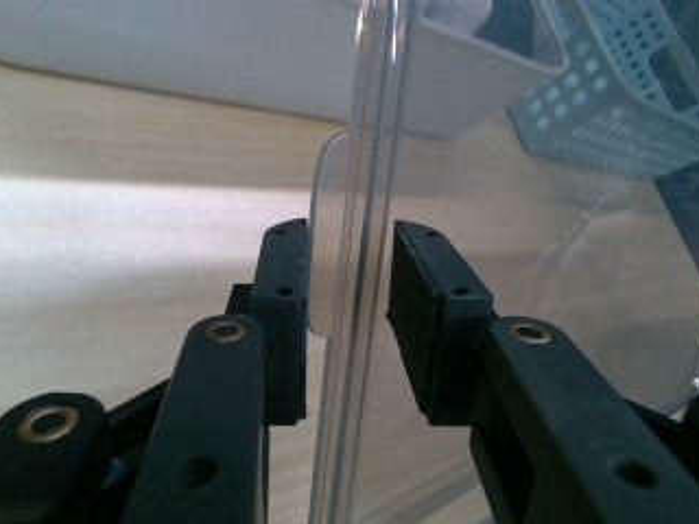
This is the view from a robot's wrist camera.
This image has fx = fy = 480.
Ranking the surface at x=381, y=418 and the surface at x=129, y=298 by distance from the camera, which comes out farther?
In terms of distance to the camera, between the surface at x=381, y=418 and the surface at x=129, y=298 the larger belongs to the surface at x=129, y=298.
Under 40 mm from the camera, the surface at x=383, y=92? (Y/N)
N.
So how far is the surface at x=363, y=387 from the surface at x=383, y=92? I need it in millimetres.
Taking depth into account, the surface at x=363, y=387 and the surface at x=383, y=92 are 60 mm apart.
